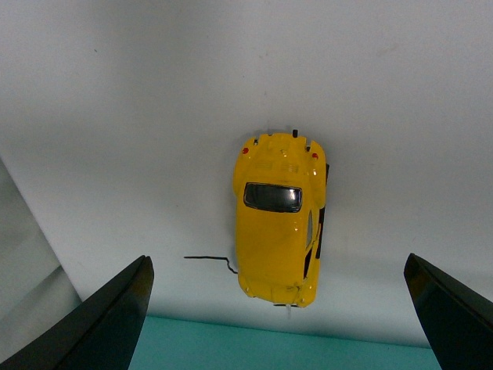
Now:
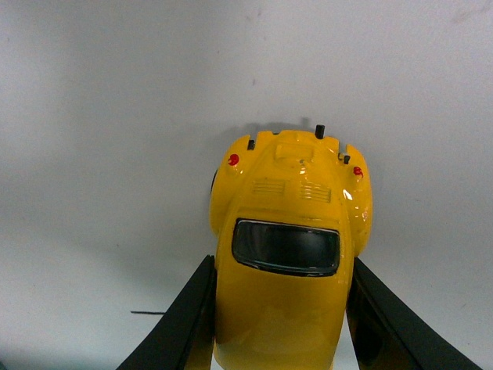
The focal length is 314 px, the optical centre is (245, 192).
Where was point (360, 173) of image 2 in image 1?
[316, 156]
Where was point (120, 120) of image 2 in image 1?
[178, 131]
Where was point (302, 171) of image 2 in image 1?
[282, 156]
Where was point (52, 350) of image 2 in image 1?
hidden
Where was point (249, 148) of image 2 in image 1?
[254, 144]
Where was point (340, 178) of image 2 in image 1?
[304, 159]
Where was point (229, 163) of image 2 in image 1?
[243, 152]
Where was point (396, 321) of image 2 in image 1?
on the gripper
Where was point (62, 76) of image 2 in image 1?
[143, 105]
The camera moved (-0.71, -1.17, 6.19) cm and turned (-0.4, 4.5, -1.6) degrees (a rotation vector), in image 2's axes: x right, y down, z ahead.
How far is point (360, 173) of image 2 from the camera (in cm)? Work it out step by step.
In image 1: (316, 156)
Lens distortion: small
Without the rotation = (316, 156) rotated by (0.4, -4.5, 1.6) degrees = (292, 156)
Parallax in x = 292 − 360 = -68 px
Pixels from centre = 292 − 245 = 47 px
Depth = (focal length × move right − pixels from centre × move ahead) ÷ parallax = (314 × (-0.71) − 47 × 6.19) ÷ (-68) = (-222.94 − 290.93) ÷ (-68) = -513.87 ÷ (-68) = 7.6 cm
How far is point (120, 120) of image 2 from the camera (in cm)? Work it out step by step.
In image 1: (178, 131)
Lens distortion: small
Without the rotation = (178, 131) rotated by (0.4, -4.5, 1.6) degrees = (153, 125)
Parallax in x = 153 − 120 = 33 px
Pixels from centre = 153 − 245 = -92 px
Depth = (focal length × move right − pixels from centre × move ahead) ÷ parallax = (314 × (-0.71) − (-92) × 6.19) ÷ 33 = (-222.94 − (-569.48)) ÷ 33 = 346.54 ÷ 33 = 10.5 cm
